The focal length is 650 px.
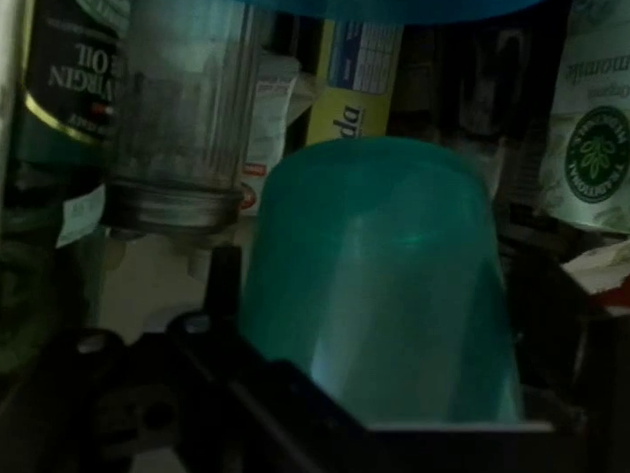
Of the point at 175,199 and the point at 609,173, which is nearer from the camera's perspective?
the point at 175,199

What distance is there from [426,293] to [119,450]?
0.080 m

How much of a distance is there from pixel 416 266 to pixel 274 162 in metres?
0.160

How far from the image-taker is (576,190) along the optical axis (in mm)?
292

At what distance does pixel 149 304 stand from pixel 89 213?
0.863ft

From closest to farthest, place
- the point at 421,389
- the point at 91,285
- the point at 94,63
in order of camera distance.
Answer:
the point at 421,389 → the point at 94,63 → the point at 91,285

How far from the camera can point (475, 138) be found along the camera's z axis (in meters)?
0.355

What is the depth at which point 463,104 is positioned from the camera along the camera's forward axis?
36.0 cm

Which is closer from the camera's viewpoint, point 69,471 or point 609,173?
point 69,471

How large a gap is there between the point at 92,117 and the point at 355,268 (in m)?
0.090

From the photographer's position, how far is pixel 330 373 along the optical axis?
0.151 metres

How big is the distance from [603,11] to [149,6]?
19.5 centimetres

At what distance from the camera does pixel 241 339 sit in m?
0.118

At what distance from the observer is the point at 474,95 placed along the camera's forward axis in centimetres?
35.2

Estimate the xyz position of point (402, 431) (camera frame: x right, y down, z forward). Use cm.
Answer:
(1.3, 2.9, 9.9)

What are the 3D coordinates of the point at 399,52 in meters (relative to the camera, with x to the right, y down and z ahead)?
(0.048, -0.107, 0.377)

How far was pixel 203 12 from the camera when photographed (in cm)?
23.0

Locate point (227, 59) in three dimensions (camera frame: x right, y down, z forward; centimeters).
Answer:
(-3.3, -6.7, 24.0)

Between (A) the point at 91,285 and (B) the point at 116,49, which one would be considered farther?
(A) the point at 91,285

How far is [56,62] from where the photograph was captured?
169mm

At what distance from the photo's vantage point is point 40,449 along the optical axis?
0.086 metres

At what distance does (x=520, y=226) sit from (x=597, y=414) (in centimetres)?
26.2

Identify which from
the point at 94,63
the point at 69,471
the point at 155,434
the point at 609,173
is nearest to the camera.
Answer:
the point at 69,471
